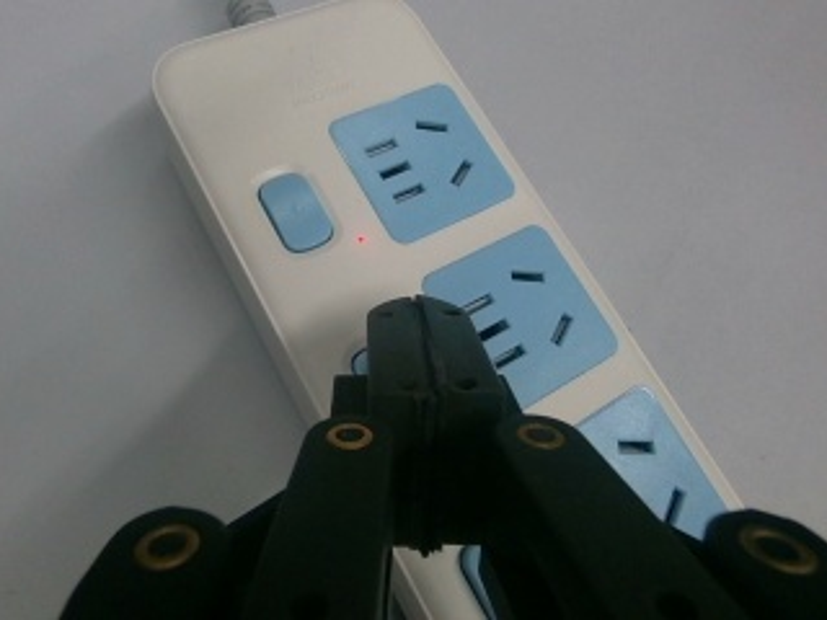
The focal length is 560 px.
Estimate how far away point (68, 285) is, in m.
0.135
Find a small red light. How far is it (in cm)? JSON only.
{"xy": [363, 238], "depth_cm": 12.0}
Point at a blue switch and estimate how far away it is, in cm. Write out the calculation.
Location: (293, 210)
Endpoints: (277, 175), (314, 249)
Size in the image = sqrt((314 - 277)^2 + (249 - 175)^2) = 83 px
True size: about 1.8 cm
Distance = focal length * true size / size in the image = 560 * 1.8 / 83 = 12.1 cm
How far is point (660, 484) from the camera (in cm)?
11.5
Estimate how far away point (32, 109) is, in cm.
14.6
